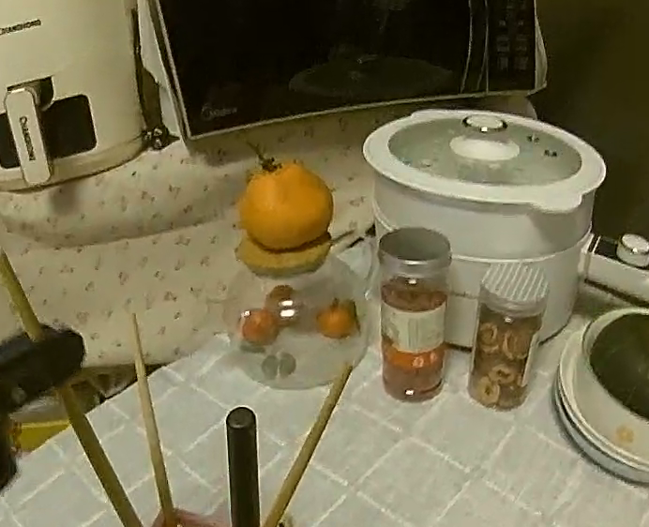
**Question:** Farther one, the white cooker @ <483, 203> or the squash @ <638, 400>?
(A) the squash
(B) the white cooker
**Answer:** (B) the white cooker

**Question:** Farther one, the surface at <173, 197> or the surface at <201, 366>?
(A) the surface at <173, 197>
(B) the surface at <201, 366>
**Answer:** (A) the surface at <173, 197>

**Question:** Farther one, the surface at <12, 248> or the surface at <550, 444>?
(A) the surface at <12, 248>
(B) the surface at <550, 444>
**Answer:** (A) the surface at <12, 248>

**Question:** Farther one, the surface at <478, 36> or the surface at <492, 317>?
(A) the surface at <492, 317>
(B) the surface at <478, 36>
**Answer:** (B) the surface at <478, 36>

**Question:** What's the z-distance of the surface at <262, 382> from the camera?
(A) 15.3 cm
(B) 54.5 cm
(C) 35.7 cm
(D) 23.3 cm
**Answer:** (B) 54.5 cm

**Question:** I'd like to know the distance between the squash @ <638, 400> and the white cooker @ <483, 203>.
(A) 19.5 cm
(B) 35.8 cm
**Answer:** (A) 19.5 cm

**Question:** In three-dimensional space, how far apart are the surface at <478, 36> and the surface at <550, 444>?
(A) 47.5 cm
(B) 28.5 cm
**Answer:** (A) 47.5 cm

